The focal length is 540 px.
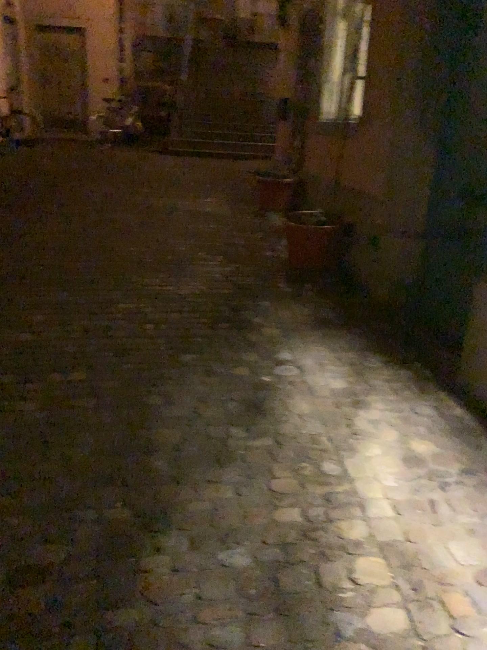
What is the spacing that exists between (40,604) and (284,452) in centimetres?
100

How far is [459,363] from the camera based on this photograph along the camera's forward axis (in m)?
2.82

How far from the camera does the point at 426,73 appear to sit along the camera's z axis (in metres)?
3.24

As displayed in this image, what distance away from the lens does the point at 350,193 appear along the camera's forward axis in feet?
13.8

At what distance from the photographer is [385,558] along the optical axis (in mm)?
1649

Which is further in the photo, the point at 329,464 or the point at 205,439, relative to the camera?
the point at 205,439

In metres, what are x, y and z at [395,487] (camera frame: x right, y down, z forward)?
(0.55, 0.61, 1.94)

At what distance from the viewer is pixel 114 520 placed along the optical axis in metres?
1.78

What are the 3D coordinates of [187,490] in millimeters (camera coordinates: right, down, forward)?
(-195, 613, 1918)

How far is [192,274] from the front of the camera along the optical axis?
4.08m

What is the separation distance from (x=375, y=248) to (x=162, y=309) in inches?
58.5

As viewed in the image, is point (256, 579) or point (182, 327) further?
point (182, 327)

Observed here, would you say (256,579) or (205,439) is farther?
(205,439)

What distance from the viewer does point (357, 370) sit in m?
2.76

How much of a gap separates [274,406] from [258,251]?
244 cm

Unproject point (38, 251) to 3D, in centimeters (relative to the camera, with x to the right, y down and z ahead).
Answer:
(-169, -55, 444)

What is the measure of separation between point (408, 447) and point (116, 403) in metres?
1.27

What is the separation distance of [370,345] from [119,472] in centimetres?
162

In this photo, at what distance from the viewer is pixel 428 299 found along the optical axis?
3.22 m

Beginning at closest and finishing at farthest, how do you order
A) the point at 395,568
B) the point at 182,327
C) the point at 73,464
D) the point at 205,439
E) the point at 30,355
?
the point at 395,568, the point at 73,464, the point at 205,439, the point at 30,355, the point at 182,327

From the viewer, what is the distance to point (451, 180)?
3.16m

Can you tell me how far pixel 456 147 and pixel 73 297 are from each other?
2.52 meters

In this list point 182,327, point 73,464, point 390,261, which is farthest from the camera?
point 390,261
